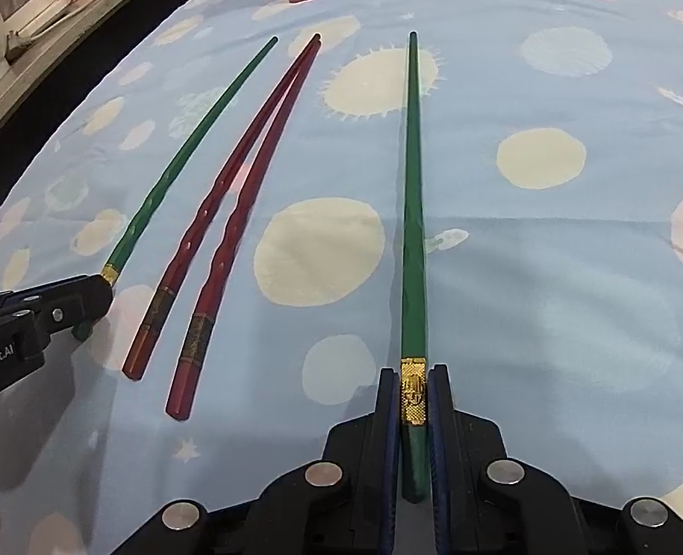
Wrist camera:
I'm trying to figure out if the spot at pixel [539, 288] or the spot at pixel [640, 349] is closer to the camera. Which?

The spot at pixel [640, 349]

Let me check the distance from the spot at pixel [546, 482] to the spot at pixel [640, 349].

0.066 metres

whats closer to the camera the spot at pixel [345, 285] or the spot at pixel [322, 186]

The spot at pixel [345, 285]

